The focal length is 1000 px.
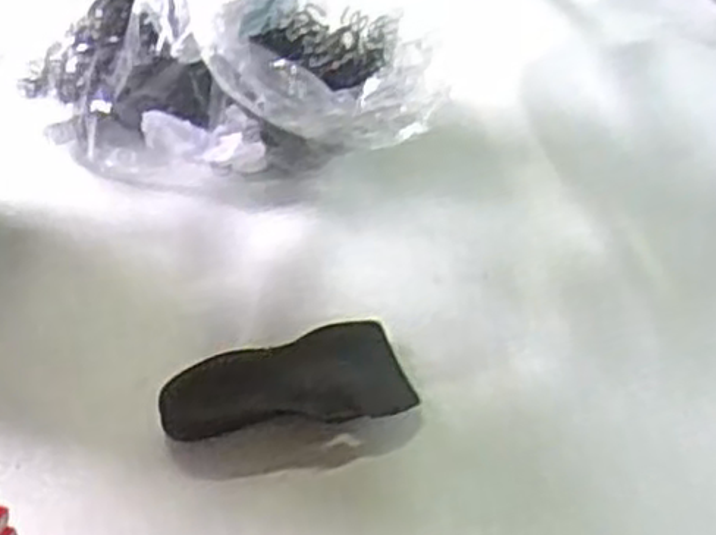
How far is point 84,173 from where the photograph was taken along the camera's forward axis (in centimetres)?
62.5

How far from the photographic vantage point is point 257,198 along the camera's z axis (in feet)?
1.989

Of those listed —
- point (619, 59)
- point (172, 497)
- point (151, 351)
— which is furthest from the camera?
point (619, 59)

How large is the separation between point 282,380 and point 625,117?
0.305 m

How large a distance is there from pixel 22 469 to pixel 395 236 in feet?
0.800

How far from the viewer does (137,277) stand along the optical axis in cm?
55.4

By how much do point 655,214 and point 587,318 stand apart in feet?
0.369

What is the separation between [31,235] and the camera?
1.907 feet

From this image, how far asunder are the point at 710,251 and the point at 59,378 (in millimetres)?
364

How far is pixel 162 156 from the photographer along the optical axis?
0.615 metres

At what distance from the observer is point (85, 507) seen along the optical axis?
1.478 ft

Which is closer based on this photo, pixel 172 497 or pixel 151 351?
pixel 172 497

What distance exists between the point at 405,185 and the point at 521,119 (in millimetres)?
98

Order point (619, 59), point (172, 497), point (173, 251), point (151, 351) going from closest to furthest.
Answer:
point (172, 497) → point (151, 351) → point (173, 251) → point (619, 59)

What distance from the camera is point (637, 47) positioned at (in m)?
0.691

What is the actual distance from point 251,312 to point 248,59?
0.421 ft

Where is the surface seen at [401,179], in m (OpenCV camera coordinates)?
(0.026, -0.051, 0.613)

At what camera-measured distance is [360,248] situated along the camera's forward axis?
0.578m

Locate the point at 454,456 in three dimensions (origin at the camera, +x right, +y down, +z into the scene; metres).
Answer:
(0.045, 0.090, 0.464)

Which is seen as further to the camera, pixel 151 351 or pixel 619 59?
pixel 619 59

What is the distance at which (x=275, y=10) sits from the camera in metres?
0.611

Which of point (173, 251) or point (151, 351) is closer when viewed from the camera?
point (151, 351)

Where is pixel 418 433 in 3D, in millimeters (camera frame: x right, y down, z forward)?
(29, 80, 474)
